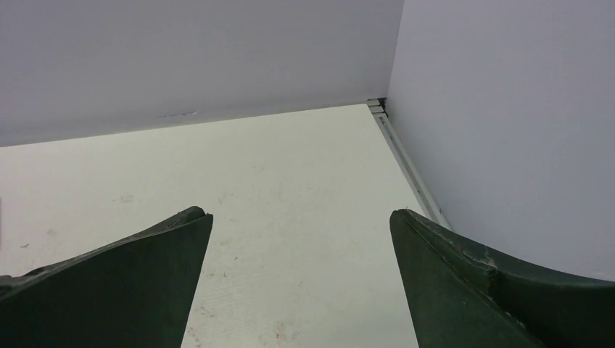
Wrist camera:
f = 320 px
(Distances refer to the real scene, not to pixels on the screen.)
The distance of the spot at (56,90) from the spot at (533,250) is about 0.879 metres.
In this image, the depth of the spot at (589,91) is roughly 0.289 metres.
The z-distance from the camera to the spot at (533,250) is 0.371 metres.
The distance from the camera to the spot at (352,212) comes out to 0.529 metres.
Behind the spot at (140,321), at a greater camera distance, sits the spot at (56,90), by 0.561 metres.
